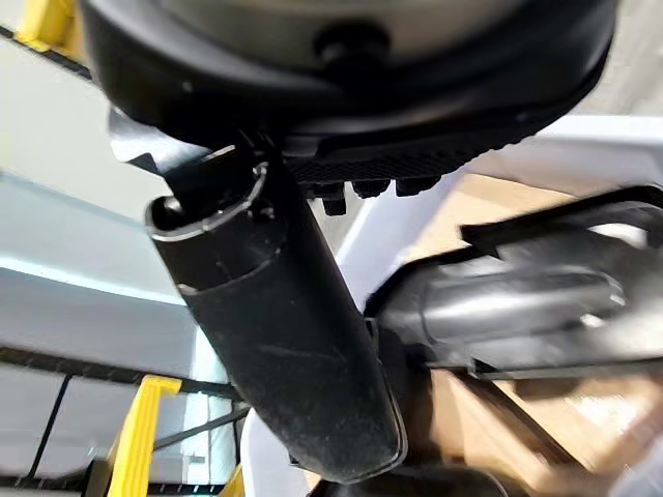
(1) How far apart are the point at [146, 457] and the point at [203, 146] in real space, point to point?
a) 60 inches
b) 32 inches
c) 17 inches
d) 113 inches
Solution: b) 32 inches
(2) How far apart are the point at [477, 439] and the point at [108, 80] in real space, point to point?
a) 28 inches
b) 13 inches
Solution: b) 13 inches
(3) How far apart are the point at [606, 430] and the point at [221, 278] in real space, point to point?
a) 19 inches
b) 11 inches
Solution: b) 11 inches
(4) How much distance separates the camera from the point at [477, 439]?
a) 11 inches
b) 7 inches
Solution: a) 11 inches
